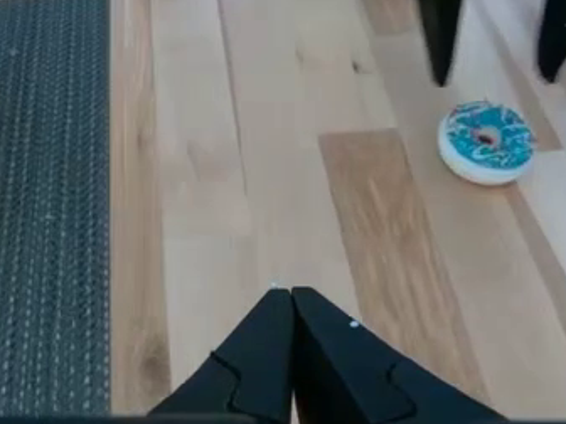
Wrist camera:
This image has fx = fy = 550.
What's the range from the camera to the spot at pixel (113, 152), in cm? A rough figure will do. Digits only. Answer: 29
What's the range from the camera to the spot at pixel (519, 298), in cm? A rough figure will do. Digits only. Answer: 26
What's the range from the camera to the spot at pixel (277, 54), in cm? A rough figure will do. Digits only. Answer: 34
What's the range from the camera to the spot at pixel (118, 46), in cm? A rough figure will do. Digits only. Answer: 34
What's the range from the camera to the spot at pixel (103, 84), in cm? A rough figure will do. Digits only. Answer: 32
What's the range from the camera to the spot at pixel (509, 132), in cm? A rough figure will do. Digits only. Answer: 29
